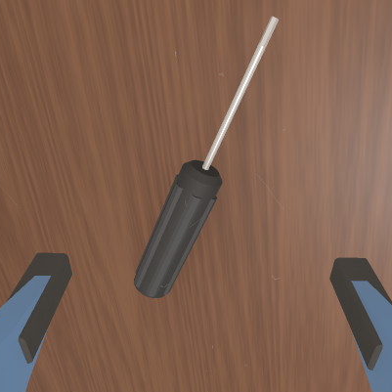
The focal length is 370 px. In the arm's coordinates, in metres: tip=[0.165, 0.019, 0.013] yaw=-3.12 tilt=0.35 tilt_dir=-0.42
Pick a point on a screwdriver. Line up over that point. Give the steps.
Screwdriver: pixel (187, 204)
Where the gripper would land: (251, 189)
Gap right in the picture ≈ -0.025 m
Gap up in the picture ≈ -0.003 m
Picture right, in the arm's axes = (cos(yaw), sin(yaw)) = (cos(-3.12), sin(-3.12)) = (-1.000, -0.022)
Picture up, in the arm's axes = (-sin(yaw), cos(yaw)) = (0.022, -1.000)
Move = gap right * picture right + gap up * picture up = -0.025 * (-1.000, -0.022) + (-0.003) * (0.022, -1.000) = (0.025, 0.004) m
Goal = tip + move = (0.165, 0.019) + (0.025, 0.004) = (0.190, 0.023) m
Length of the move = sqrt(0.025^2 + 0.004^2) = 0.025 m
Lined up before the move (within 0.02 m)? 0.025 >= 0.02, so no
